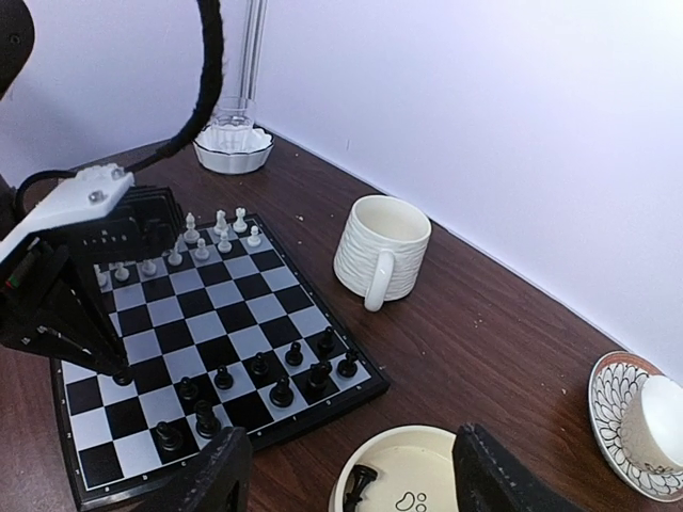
Input: How far must I push the gripper forward so the fingertips line up with the board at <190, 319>? Use centimetres. Reply in plain English.
Output: It's 20.0 centimetres.
Input: depth of the black pawn at <281, 394>
Use centimetres. Reply in plain English.
Output: Around 26.9 centimetres.
Input: Would you say the board is left or right of the gripper? Reply in plain English.
Output: Pretty sure it's left.
Input: Is it a move to the right to line the TCP up with the black pawn at <281, 394>? (Y/N)
Output: N
